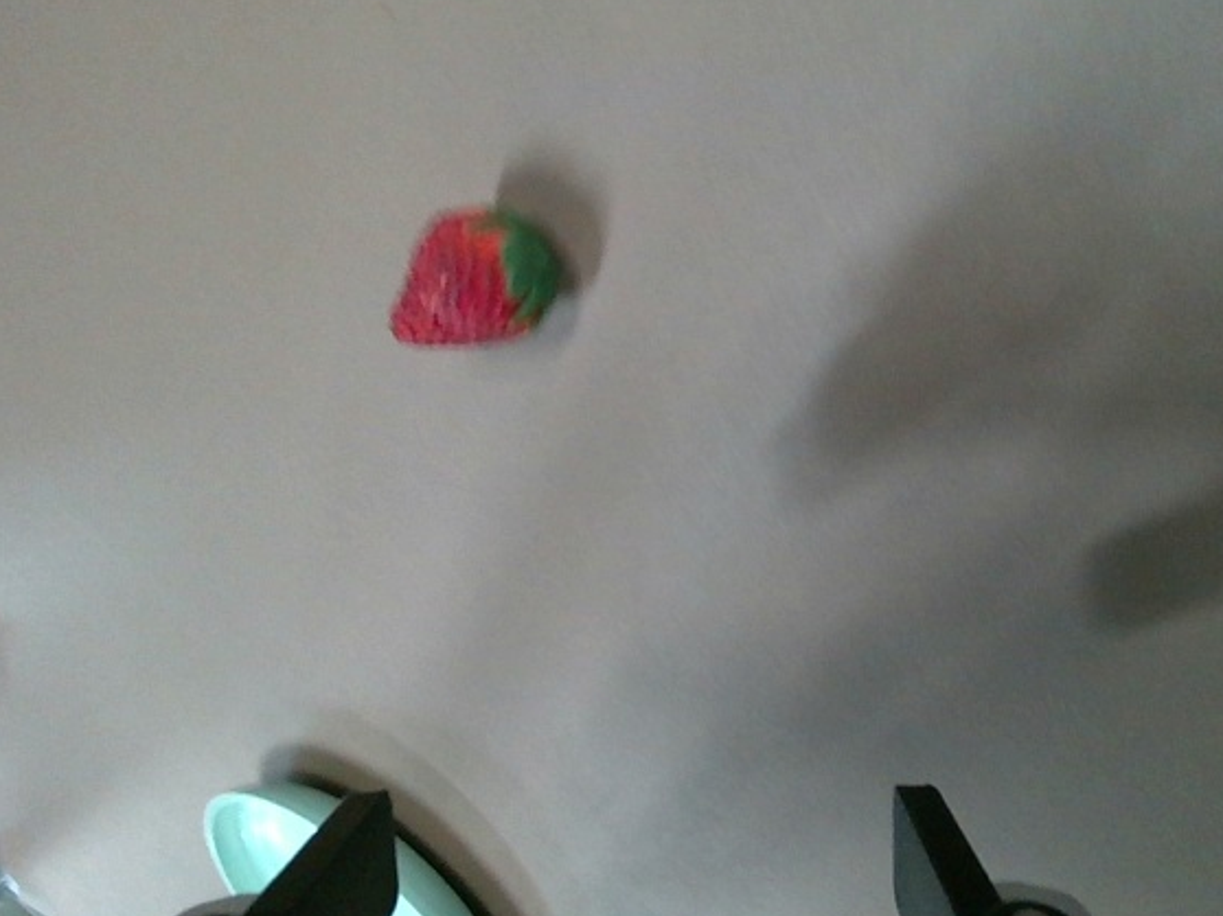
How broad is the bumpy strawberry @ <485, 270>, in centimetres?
3.5

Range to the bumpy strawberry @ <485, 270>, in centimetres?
19.0

